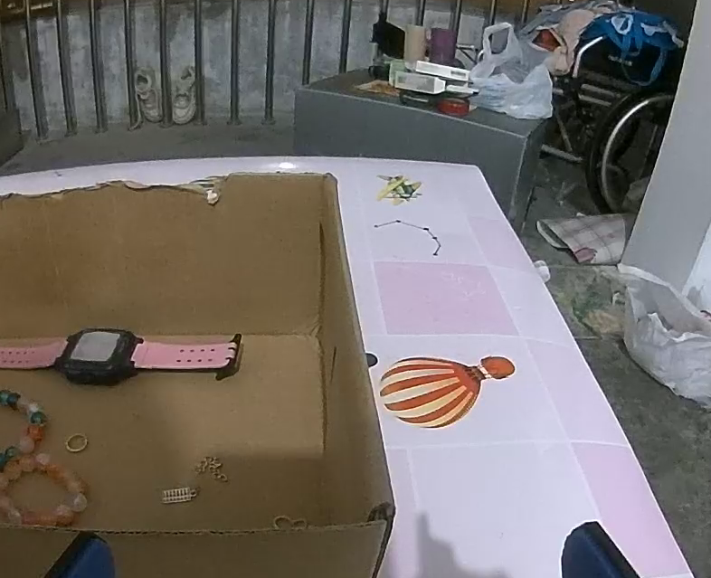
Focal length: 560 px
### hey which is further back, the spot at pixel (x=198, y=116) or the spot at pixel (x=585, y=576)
spot at pixel (x=198, y=116)

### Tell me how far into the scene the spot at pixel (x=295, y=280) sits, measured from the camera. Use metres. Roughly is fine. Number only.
0.3

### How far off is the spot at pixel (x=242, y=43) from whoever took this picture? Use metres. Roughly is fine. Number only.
2.1

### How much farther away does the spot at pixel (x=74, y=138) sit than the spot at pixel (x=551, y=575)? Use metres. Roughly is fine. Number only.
1.9

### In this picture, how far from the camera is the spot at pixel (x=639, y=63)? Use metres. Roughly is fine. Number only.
1.4

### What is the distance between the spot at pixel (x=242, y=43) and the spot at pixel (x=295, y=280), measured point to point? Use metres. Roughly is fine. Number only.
2.1

